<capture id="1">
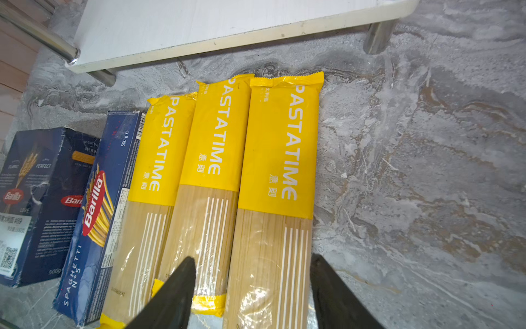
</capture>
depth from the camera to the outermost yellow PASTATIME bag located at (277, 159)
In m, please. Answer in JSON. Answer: {"answer_m": 0.209}
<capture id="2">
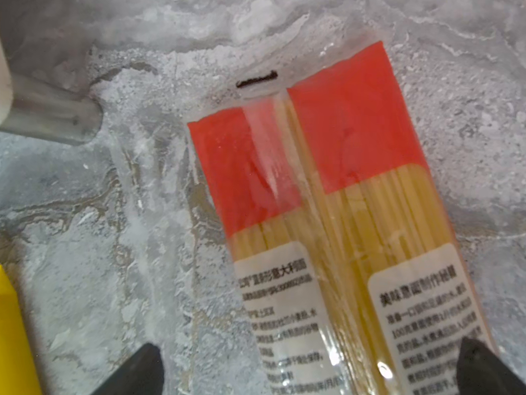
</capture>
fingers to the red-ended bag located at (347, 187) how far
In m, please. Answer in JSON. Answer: {"answer_m": 0.054}
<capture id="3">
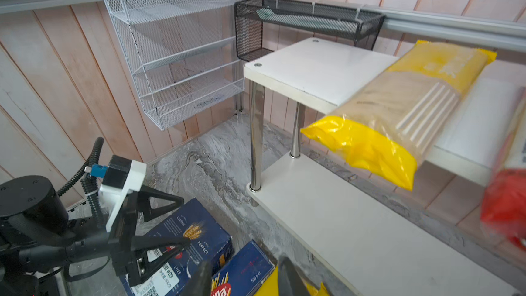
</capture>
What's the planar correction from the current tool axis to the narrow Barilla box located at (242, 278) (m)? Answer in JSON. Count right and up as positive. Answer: {"right_m": -0.007, "up_m": -0.290}
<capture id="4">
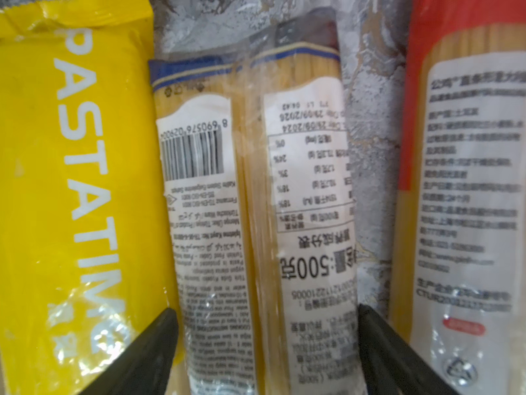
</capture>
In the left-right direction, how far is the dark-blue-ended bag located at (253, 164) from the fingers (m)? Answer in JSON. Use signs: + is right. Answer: {"right_m": -0.006}
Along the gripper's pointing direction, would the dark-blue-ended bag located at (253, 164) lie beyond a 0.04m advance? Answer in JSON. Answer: {"answer": false}
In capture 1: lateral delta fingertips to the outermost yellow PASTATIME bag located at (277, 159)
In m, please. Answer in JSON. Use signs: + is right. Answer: {"right_m": 0.026}
